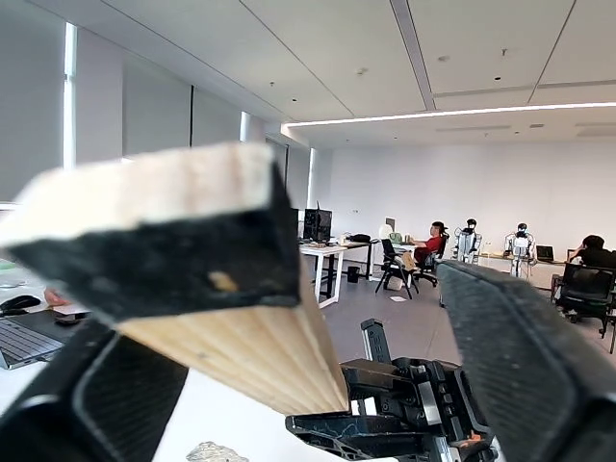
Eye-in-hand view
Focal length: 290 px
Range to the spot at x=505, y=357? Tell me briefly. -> Close to 6.2 centimeters.
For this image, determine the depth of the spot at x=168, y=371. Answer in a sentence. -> The depth is 6.7 centimeters.
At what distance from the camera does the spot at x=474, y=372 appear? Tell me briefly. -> 7.3 centimeters from the camera.
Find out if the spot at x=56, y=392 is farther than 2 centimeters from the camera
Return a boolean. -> True
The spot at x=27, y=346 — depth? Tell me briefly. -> Estimated at 68.5 centimeters.
